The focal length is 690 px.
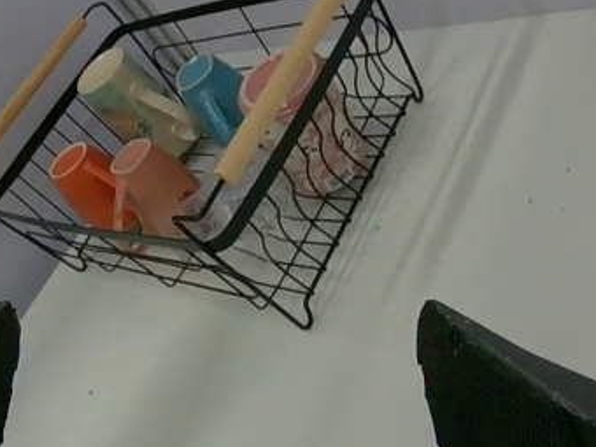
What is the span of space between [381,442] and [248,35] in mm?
588

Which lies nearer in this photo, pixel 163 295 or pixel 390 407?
pixel 390 407

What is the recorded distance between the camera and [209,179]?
82.1 cm

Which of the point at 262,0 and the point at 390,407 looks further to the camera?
the point at 262,0

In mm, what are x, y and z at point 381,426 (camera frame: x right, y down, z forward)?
(61, 151, 519)

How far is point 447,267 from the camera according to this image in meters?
0.576

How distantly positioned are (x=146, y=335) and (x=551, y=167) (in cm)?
42.7

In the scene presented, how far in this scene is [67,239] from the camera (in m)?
0.931

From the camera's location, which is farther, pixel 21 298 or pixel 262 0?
pixel 21 298

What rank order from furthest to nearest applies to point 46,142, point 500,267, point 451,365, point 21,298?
1. point 21,298
2. point 46,142
3. point 500,267
4. point 451,365

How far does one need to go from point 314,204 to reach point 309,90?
0.495ft

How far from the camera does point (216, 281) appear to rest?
28.20 inches

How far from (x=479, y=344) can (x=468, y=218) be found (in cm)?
49.1

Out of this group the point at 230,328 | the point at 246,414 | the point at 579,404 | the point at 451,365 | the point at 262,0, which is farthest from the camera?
the point at 262,0

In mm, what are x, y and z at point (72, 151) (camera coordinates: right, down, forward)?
(-268, -86, 793)

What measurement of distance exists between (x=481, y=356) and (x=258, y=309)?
1.809 ft

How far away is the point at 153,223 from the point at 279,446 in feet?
0.923

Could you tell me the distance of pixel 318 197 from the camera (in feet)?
2.268

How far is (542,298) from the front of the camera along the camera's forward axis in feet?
1.693

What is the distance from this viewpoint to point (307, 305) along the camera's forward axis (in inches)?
23.96

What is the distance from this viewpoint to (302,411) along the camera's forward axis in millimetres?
562

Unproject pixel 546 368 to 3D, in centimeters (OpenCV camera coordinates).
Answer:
(3.7, 2.2, 10.7)

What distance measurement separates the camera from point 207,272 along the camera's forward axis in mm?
731
